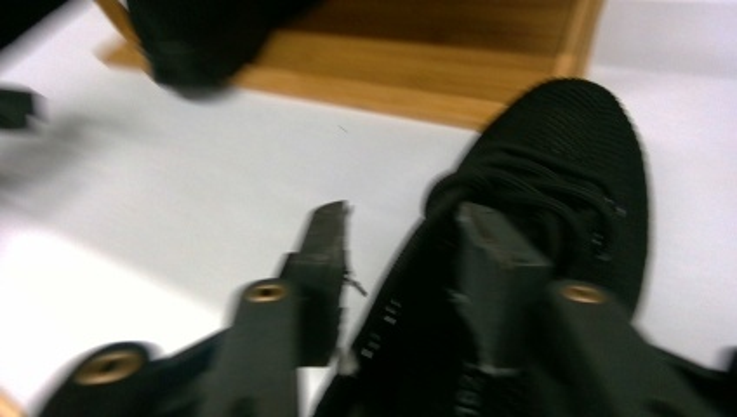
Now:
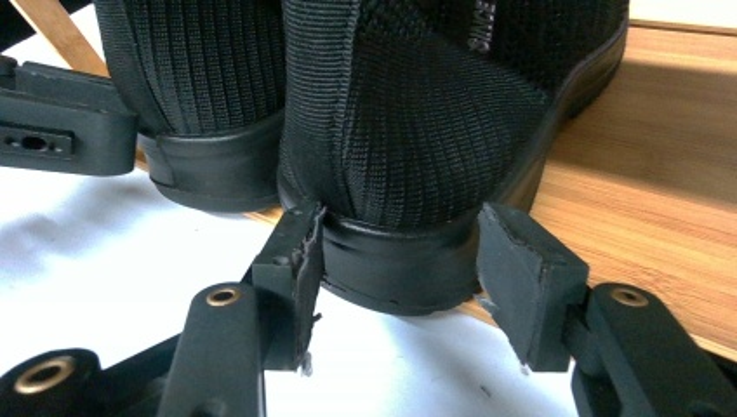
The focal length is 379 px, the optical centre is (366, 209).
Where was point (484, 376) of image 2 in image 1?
[344, 125]
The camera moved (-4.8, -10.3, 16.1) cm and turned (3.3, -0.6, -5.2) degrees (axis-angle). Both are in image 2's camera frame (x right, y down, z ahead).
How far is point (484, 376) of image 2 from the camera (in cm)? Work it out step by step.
Same point in image 1: (344, 125)
Lens distortion: small
Corrected for the turn = (344, 125) rotated by (-3.3, 0.6, 5.2) degrees = (355, 146)
Disparity in y = 146 − 376 = -230 px
Pixels from centre = 146 − 209 = -63 px
Depth = (focal length × move down − pixels from centre × move ahead) / disparity = (379 × (-10.3) − (-63) × 16.1) / (-230) = (-3903.7 − (-1014.3)) / (-230) = -2889.4 / (-230) = 12.6 cm
